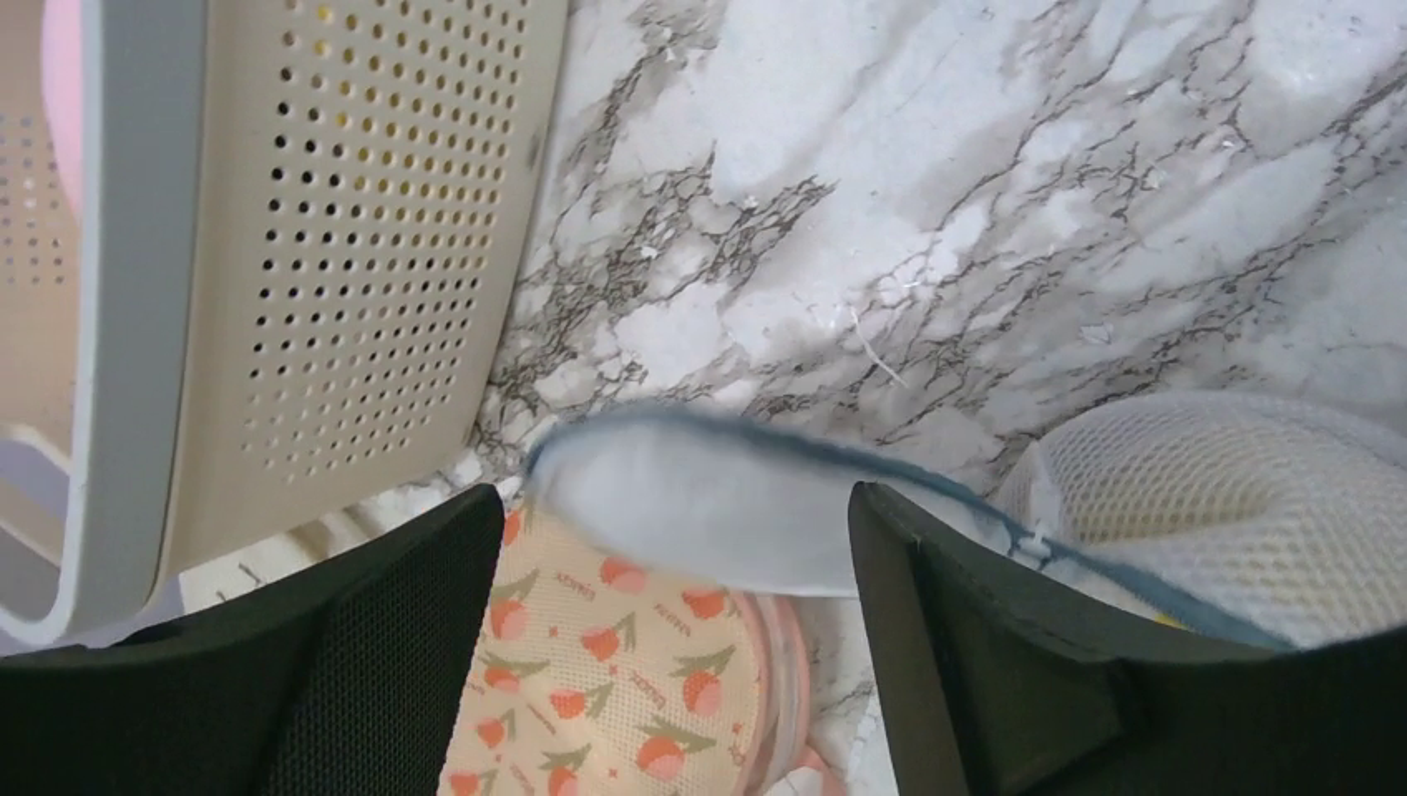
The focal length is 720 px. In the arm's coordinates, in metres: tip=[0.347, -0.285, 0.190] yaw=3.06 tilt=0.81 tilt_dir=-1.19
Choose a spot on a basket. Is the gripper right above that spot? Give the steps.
Basket: at (251, 332)
Going straight down, the gripper lands at: (865, 388)
Gap right in the picture ≈ -0.181 m
Gap up in the picture ≈ 0.028 m
Picture right, in the arm's axes = (cos(yaw), sin(yaw)) = (cos(3.06), sin(3.06)) = (-0.997, 0.082)
Picture up, in the arm's axes = (-sin(yaw), cos(yaw)) = (-0.082, -0.997)
Move = gap right × picture right + gap up × picture up = -0.181 × (-0.997, 0.082) + 0.028 × (-0.082, -0.997) = (0.178, -0.043) m
Target = tip + move = (0.347, -0.285) + (0.178, -0.043) = (0.525, -0.328) m
Length of the move = √(0.178² + (-0.043)²) = 0.183 m
Lined up (within 0.02 m)? 0.183 ≥ 0.02, so no
